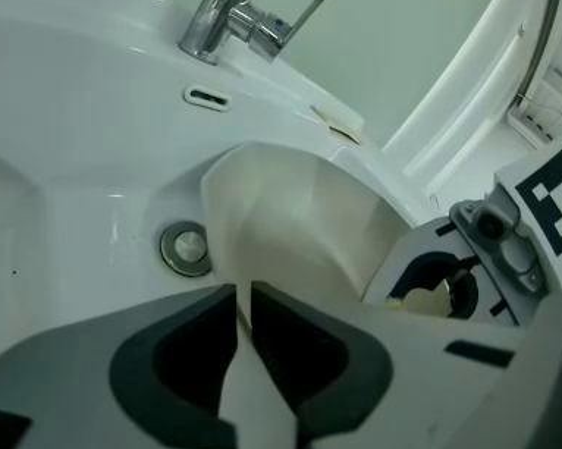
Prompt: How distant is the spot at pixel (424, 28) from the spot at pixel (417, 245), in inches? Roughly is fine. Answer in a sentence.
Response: The real-world distance between the spot at pixel (417, 245) and the spot at pixel (424, 28) is approximately 39 in.

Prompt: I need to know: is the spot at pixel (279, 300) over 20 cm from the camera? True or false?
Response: False.

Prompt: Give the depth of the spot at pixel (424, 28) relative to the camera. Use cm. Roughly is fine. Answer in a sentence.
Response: The spot at pixel (424, 28) lies at roughly 60 cm from the camera.

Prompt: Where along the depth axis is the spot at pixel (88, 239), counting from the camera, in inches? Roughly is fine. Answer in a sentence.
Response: The spot at pixel (88, 239) lies at roughly 6 in from the camera.

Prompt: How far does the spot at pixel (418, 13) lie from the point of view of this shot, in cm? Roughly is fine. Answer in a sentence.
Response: In camera coordinates, the spot at pixel (418, 13) has a depth of 52 cm.

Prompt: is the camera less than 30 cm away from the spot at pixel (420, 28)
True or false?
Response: False.

